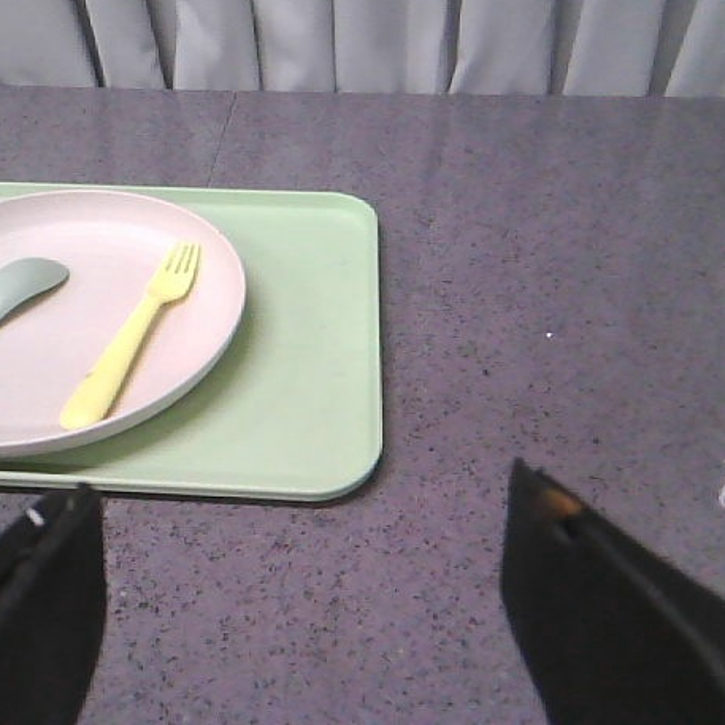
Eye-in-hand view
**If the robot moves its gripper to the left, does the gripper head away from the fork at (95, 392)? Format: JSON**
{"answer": false}

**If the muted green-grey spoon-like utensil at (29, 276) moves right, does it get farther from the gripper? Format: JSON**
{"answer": false}

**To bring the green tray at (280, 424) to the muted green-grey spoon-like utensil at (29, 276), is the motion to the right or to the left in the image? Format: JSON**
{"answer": "left"}

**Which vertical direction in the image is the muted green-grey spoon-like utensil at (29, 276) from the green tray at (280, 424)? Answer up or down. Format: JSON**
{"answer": "up"}

